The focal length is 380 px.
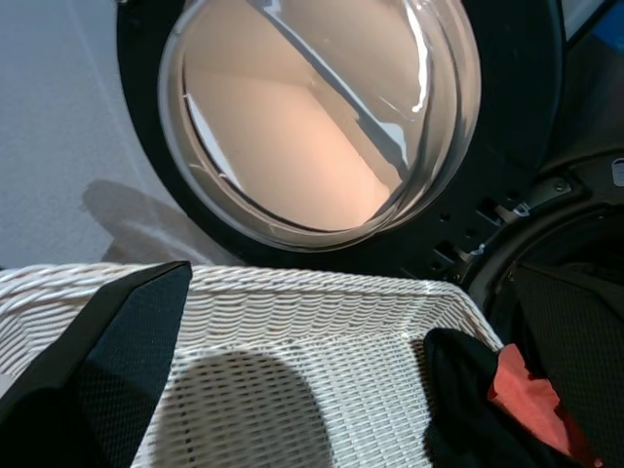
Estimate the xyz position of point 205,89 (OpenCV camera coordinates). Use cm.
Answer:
(-10.0, -13.9, 36.0)

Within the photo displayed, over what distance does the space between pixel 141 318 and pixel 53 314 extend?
0.475 feet

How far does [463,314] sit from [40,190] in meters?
0.70

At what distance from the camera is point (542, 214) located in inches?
15.30

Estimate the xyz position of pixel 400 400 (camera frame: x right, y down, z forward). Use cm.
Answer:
(8.3, 15.3, 36.1)

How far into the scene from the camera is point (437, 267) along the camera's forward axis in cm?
43.5

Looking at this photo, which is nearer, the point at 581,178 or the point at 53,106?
the point at 581,178

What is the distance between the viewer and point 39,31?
2.959 ft

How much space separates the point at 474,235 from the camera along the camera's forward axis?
1.310 ft

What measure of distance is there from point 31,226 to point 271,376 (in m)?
0.54

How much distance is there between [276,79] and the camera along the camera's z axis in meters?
0.35

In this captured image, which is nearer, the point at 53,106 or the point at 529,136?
the point at 529,136

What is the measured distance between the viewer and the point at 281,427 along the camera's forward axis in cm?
27.2

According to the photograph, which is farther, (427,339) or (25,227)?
(25,227)

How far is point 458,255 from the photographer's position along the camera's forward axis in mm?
427

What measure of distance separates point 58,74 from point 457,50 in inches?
35.47

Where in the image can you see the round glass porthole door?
(312,116)

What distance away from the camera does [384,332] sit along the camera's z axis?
0.41 metres
